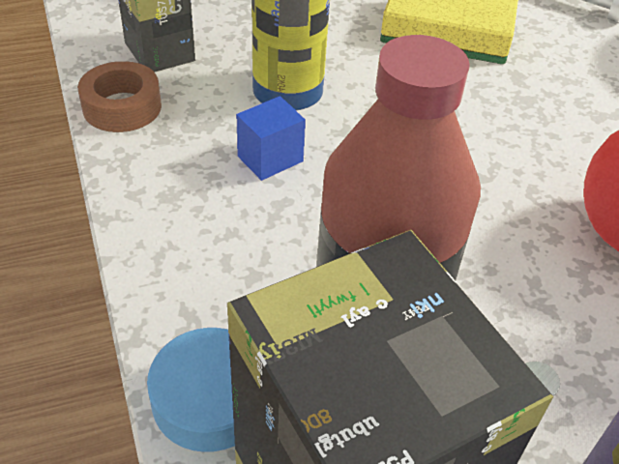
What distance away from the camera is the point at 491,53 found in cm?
55.8

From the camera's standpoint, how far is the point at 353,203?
274 mm

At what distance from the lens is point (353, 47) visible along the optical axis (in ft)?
1.868

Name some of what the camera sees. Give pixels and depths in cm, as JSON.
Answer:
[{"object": "block", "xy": [270, 137], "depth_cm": 44.6}]

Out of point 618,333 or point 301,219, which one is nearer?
point 618,333

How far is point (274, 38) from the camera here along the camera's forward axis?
1.557 feet

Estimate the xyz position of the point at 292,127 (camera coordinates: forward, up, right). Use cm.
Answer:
(45.3, 6.3, -1.0)

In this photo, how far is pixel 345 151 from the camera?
27.8 cm

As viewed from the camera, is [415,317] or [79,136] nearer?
[415,317]

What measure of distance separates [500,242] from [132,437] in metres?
0.891

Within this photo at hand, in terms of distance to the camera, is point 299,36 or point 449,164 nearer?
point 449,164

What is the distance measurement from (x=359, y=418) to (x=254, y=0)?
32.4 cm

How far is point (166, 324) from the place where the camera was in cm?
39.1

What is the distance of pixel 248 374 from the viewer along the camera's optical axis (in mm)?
249

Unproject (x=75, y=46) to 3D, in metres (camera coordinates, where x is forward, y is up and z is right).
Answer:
(0.554, 0.135, -0.170)

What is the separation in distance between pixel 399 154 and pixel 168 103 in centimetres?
29.0

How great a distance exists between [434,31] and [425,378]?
0.387 meters

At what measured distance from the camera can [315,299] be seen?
0.243 m
